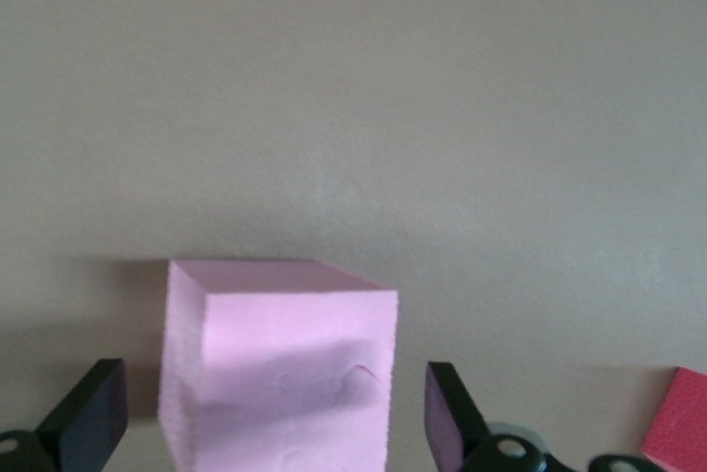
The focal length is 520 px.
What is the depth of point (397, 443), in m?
0.24
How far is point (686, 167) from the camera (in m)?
0.32
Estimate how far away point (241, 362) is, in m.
0.14
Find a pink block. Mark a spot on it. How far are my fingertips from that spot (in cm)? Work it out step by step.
Where the fingertips would meet: pixel (275, 392), depth: about 16.4 cm
Pink block: pixel (278, 347), depth: about 14.9 cm
Forward = object depth - fingertip depth = 14.9 - 16.4 = -1.5 cm
Right of the fingertips: about 0.2 cm
Down from the fingertips: about -1.9 cm
Straight-line distance = sqrt(forward^2 + right^2 + down^2) = sqrt((-1.5)^2 + 0.2^2 + (-1.9)^2) = 2.4 cm
